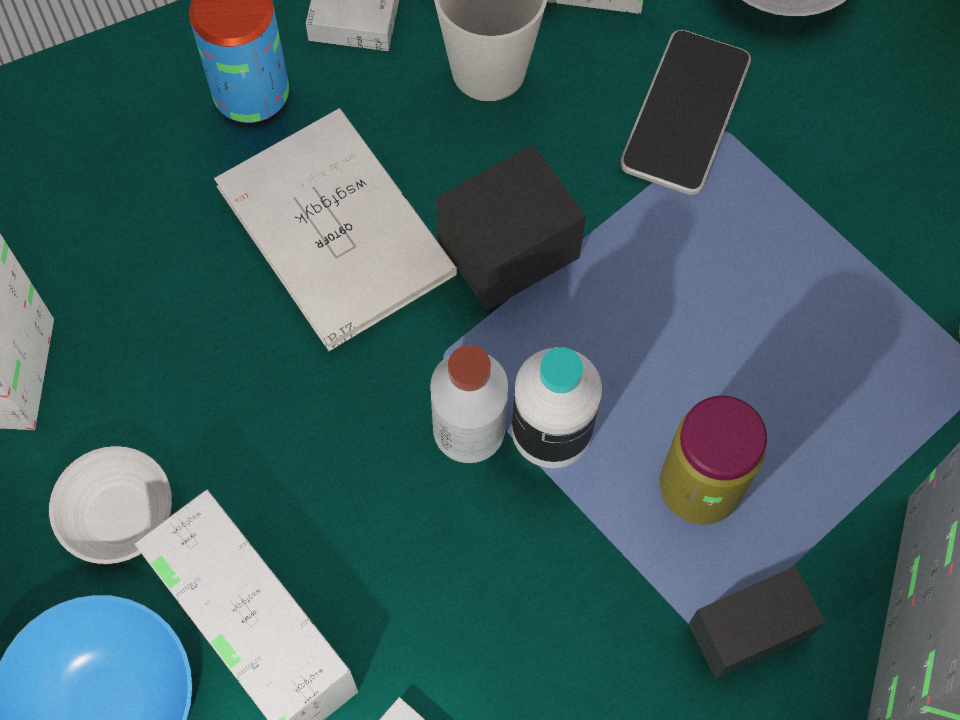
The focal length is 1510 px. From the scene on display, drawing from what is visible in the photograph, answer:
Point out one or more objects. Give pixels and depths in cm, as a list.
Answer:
- block [755, 622]: 107.4 cm
- jar [713, 459]: 104.3 cm

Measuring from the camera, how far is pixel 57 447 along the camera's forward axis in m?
1.169

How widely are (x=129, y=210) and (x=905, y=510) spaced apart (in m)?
0.667

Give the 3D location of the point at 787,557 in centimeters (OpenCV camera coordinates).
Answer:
(23.3, 14.9, 114.1)

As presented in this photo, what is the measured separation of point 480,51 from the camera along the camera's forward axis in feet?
3.944

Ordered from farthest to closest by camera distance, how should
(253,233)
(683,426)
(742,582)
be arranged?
(253,233), (742,582), (683,426)

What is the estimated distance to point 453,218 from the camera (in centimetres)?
116.3

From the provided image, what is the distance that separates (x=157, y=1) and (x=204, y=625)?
1385 mm

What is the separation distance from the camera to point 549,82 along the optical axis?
1.298 metres

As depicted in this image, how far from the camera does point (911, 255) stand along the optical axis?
123.8 cm

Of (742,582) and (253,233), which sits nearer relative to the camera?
(742,582)

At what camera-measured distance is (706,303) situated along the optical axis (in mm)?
1220

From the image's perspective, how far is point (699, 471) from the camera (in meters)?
1.050

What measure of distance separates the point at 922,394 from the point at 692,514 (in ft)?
0.723

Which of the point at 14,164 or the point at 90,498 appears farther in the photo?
the point at 14,164

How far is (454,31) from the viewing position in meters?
1.190

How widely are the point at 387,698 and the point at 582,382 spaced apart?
271 millimetres

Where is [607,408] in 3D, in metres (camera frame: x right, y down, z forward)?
(0.100, 0.038, 1.185)
